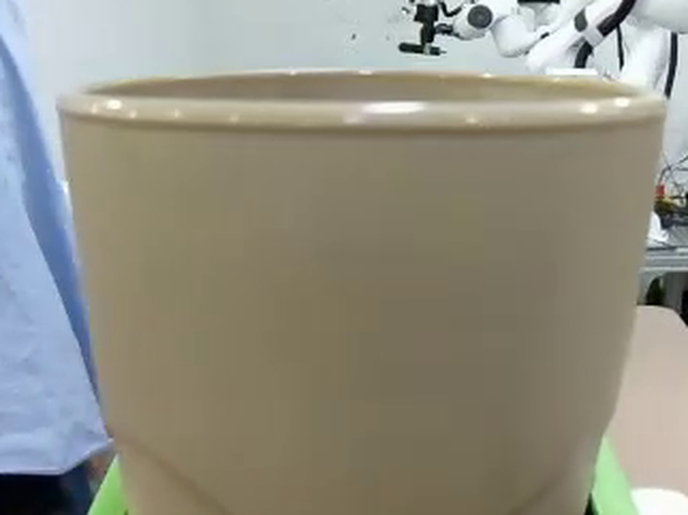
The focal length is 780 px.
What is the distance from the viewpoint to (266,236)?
2.57 inches

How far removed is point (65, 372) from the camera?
27.49 inches

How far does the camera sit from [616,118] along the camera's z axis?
2.71 inches

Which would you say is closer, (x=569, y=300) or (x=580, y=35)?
(x=569, y=300)

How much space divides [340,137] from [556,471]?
0.05 metres

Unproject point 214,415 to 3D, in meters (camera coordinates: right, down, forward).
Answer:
(-0.012, 0.016, 0.074)

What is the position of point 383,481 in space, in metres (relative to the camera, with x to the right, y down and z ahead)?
(0.004, 0.022, 0.075)

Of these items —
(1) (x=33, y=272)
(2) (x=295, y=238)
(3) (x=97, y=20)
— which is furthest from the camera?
(3) (x=97, y=20)

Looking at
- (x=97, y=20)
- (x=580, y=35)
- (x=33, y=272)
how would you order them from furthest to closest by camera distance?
(x=97, y=20), (x=580, y=35), (x=33, y=272)

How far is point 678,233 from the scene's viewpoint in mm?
2206

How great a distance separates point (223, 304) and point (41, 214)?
72.1 centimetres

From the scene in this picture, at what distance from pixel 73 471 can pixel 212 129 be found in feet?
2.46

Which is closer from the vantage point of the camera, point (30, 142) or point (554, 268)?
point (554, 268)

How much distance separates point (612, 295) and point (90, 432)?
721mm

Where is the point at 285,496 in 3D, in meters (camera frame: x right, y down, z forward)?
(-0.006, 0.024, 0.076)

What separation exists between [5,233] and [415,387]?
0.66 metres

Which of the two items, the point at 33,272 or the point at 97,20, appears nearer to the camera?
the point at 33,272

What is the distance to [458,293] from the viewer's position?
0.07 meters

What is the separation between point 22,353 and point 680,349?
32.81 inches

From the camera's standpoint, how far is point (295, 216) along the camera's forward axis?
2.52 inches

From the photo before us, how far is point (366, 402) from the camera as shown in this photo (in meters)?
0.07

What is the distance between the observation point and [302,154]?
62 mm

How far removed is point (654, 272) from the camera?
206.8 cm
